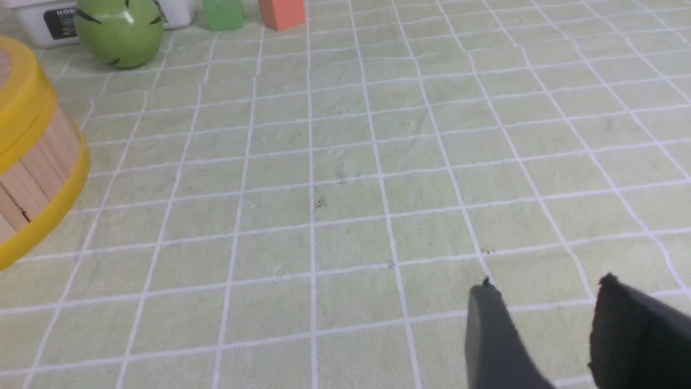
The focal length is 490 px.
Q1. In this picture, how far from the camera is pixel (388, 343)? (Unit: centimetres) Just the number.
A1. 24.9

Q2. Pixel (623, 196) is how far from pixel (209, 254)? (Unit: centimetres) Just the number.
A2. 26.2

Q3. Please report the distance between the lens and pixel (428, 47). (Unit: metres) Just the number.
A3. 0.471

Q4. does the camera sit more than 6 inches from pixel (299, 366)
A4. yes

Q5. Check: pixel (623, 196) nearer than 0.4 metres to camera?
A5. yes

